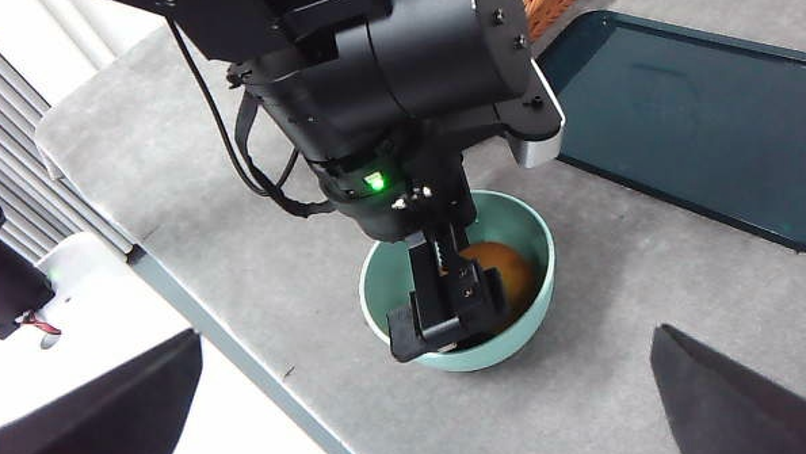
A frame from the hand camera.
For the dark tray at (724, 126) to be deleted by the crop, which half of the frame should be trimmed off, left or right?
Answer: Right
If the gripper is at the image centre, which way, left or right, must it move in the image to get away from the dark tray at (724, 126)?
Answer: Left
